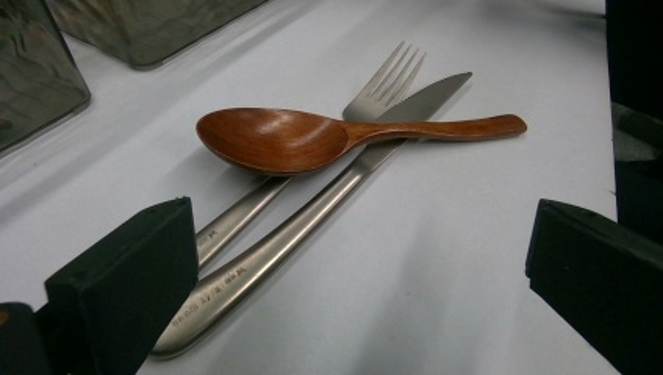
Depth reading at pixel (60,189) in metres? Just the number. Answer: 0.140
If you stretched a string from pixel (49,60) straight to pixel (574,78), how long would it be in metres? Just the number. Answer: 0.327
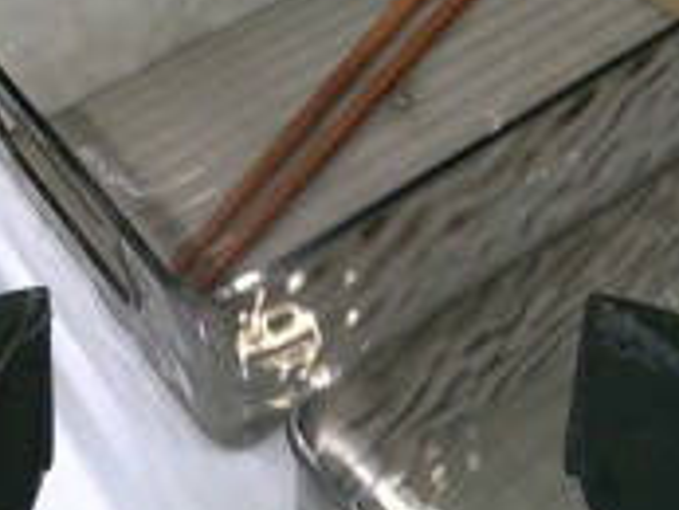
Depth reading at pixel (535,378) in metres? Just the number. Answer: 0.248
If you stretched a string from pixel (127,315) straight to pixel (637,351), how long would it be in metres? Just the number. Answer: 0.165
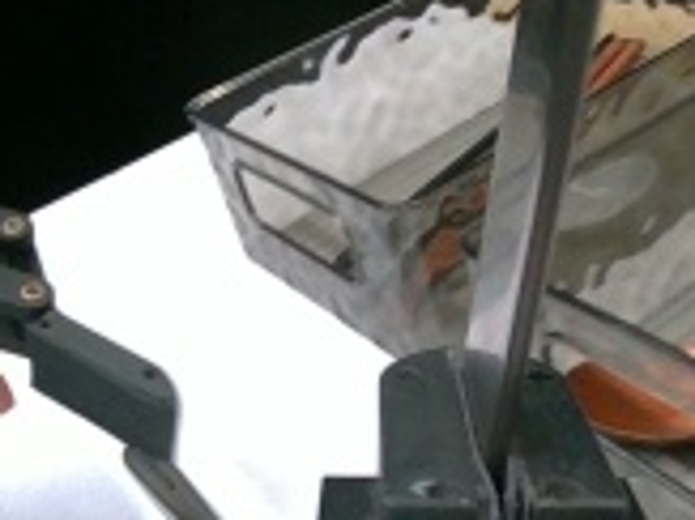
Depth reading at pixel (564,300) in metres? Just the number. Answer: 0.232
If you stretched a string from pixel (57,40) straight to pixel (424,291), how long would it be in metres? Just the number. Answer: 0.566
